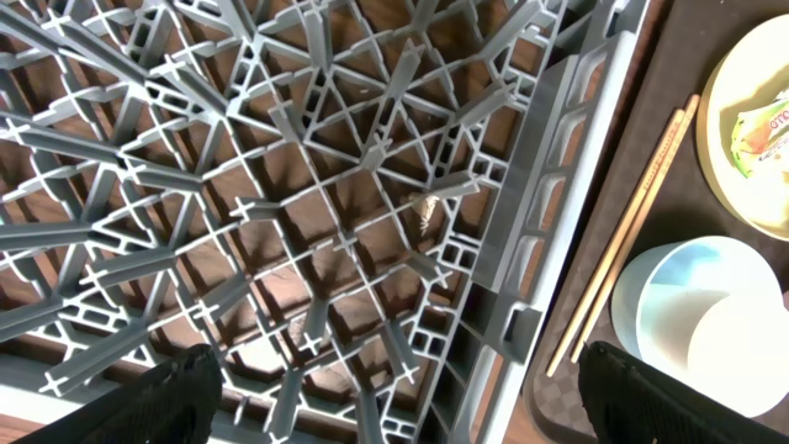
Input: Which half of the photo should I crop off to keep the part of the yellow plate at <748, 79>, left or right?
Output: Left.
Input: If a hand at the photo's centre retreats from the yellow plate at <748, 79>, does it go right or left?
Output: Left.
